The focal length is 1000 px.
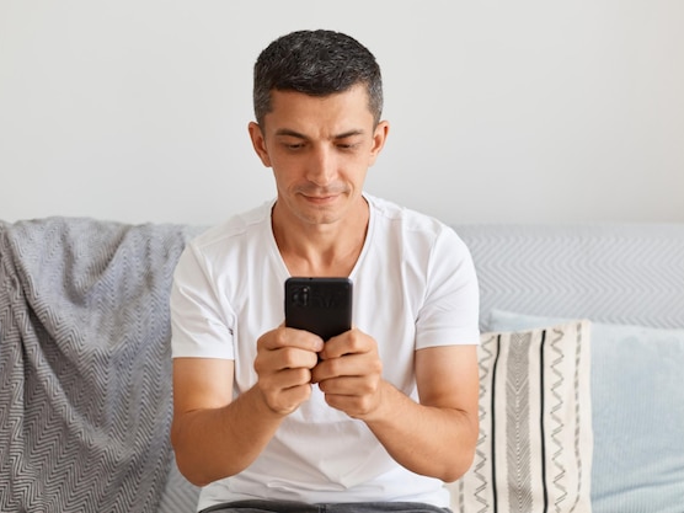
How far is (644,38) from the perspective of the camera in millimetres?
2177

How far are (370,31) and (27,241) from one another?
86 centimetres

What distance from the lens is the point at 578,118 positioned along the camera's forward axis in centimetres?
222

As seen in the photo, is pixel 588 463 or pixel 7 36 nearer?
pixel 588 463

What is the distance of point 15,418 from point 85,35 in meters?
0.89

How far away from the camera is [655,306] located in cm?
199

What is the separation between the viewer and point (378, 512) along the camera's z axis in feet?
4.64

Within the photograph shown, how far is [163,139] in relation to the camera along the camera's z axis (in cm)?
228

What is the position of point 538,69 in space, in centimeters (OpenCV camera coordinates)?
(43, -41, 220)

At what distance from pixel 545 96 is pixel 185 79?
2.64ft

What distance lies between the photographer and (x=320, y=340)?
1.16m

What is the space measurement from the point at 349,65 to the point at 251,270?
1.09ft

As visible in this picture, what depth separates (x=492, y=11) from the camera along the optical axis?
219 centimetres

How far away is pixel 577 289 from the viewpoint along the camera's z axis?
2.02 metres

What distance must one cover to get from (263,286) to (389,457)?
0.31 metres

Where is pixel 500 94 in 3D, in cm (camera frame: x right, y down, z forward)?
(35, -36, 222)

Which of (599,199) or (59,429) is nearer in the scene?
(59,429)

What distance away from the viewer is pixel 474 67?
2213mm

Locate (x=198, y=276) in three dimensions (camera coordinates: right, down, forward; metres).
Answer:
(-0.21, 0.03, 1.47)

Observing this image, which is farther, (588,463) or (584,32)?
(584,32)

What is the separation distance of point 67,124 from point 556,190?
1.12 meters
